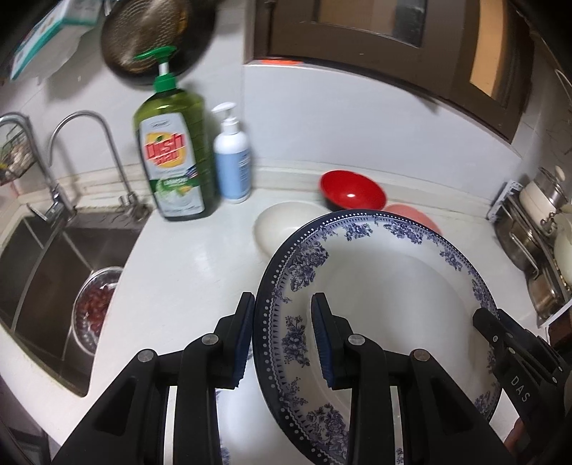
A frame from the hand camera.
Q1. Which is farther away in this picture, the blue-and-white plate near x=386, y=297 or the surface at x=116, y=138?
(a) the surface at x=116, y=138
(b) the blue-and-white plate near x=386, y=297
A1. a

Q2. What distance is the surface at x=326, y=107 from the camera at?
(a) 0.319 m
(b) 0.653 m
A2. a

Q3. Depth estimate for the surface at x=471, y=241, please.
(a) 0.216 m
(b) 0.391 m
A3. b

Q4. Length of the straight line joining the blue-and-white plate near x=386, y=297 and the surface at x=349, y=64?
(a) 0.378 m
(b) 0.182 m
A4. a

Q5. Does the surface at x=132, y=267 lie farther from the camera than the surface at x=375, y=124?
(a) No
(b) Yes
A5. a

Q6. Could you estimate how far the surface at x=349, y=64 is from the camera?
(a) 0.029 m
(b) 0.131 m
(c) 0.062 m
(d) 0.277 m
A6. d

